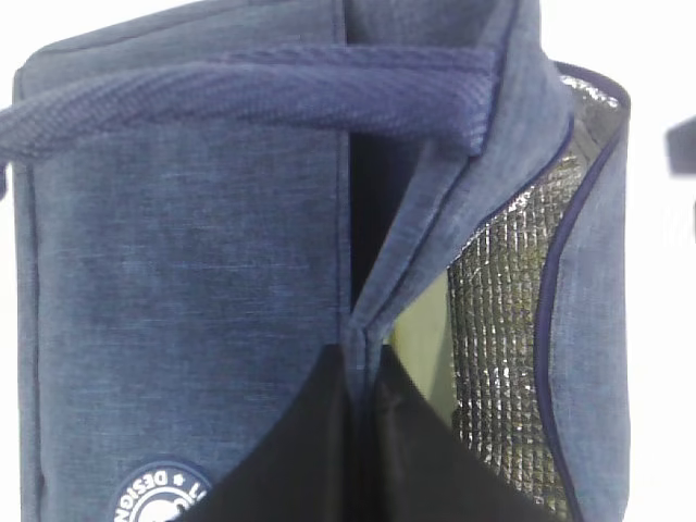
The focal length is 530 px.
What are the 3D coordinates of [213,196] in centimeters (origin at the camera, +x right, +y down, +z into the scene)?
(-3.4, -1.2, 13.7)

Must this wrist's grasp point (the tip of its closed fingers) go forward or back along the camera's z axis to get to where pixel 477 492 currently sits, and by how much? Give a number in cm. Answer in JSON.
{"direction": "back", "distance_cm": 5.4}

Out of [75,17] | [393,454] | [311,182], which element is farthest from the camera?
[75,17]

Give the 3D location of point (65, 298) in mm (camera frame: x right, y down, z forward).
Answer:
(-78, 15, 149)

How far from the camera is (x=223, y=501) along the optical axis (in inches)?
2.53

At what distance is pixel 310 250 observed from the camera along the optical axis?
129 millimetres

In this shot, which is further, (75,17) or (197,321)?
(75,17)

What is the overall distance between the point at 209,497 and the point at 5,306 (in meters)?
0.211

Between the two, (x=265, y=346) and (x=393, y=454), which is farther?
(x=265, y=346)

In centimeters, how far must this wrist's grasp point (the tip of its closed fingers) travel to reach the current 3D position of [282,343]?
2.2

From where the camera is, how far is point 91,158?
0.147 metres

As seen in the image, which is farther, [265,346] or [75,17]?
[75,17]

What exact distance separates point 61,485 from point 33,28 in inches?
7.83

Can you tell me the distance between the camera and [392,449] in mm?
78

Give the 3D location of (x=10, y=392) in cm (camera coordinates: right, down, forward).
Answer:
(-14.3, 6.3, 22.8)

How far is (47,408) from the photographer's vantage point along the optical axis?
0.496 ft

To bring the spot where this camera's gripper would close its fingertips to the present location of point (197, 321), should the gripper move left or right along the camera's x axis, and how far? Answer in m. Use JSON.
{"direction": "left", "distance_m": 0.041}

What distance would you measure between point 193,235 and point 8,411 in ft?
0.507

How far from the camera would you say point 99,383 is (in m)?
0.145

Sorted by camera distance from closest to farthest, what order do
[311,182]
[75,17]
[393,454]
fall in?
[393,454] < [311,182] < [75,17]

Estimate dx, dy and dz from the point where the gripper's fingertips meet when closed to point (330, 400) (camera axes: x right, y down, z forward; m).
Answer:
(-0.005, -0.005, -0.029)

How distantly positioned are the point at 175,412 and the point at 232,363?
0.81 inches

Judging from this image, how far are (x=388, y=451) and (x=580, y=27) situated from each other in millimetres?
311

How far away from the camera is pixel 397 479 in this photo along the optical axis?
7.0cm

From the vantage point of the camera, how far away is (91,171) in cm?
14.7

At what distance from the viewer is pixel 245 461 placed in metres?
0.075

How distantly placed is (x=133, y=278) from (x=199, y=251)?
0.021 metres
